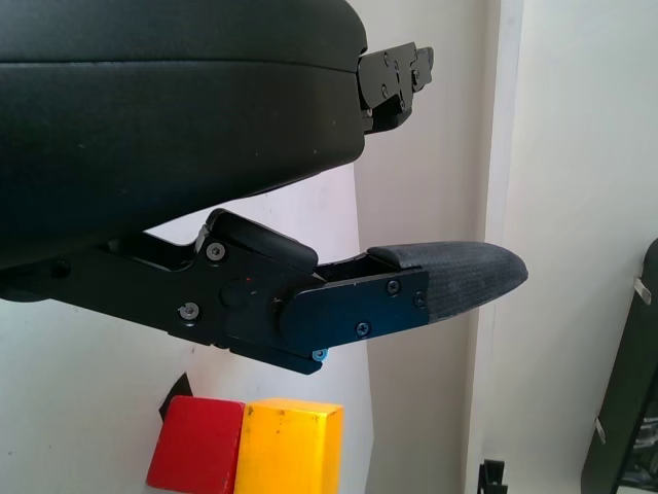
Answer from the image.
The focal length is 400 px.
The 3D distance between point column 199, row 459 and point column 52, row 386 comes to 8.6 cm.
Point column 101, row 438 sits 18.7 cm from the camera.
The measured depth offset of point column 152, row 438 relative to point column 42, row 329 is 5.8 cm.
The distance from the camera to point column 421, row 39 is 54.8 cm.
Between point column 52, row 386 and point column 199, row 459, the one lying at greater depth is point column 199, row 459.
